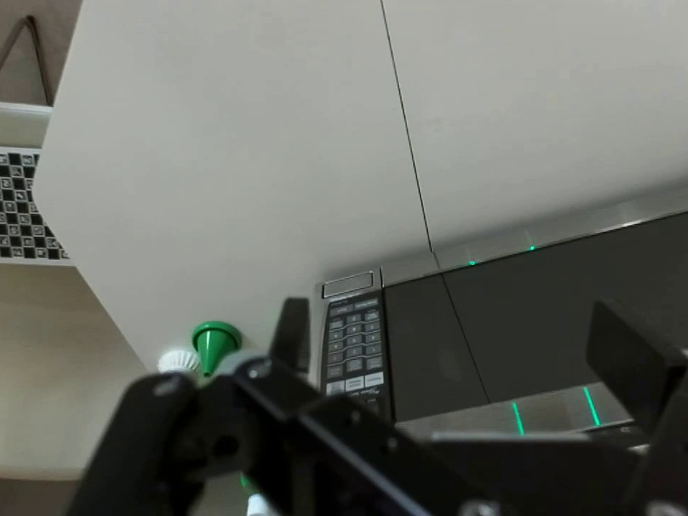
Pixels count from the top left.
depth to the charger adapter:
not in this picture
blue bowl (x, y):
not in frame
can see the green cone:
yes
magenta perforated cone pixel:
no magenta perforated cone in view
